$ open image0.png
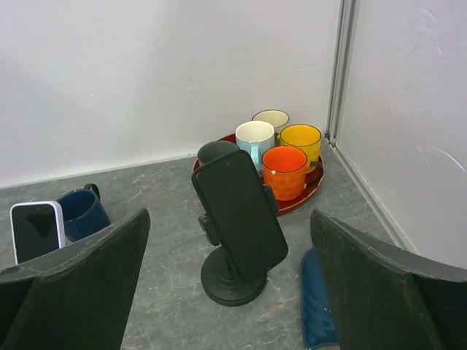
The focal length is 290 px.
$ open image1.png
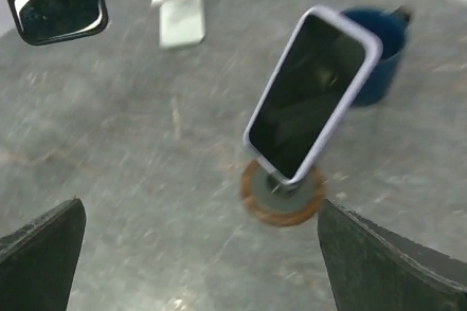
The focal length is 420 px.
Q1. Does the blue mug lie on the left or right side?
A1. Right.

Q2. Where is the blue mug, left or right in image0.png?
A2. Left.

